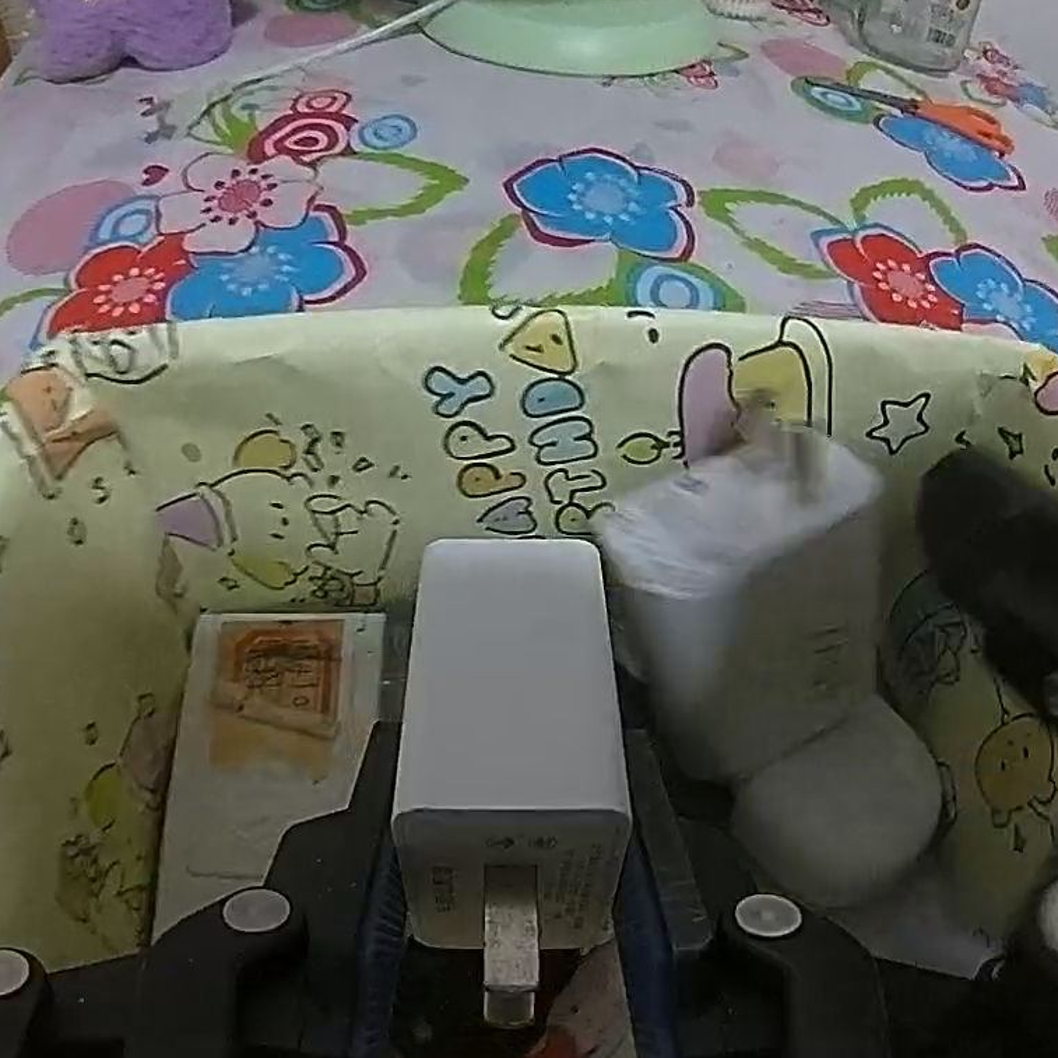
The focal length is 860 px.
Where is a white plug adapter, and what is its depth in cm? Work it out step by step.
Location: (506, 726)
Edges: (395, 780), (627, 786)
Size in pixels = √((627 - 395)² + (786 - 780)²) = 232 px
Actual size ≈ 2.6 cm
Distance from the camera = focal length · actual size / size in pixels = 860 · 2.6 / 232 = 9.6 cm
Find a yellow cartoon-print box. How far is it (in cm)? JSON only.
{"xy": [492, 376], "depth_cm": 14.3}
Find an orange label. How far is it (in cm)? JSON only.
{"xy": [276, 691], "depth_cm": 17.3}
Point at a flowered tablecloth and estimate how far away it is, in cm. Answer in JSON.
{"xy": [632, 208], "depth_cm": 32.6}
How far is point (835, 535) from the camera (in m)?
0.140
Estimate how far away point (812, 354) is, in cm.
14.3
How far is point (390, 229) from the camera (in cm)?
31.2
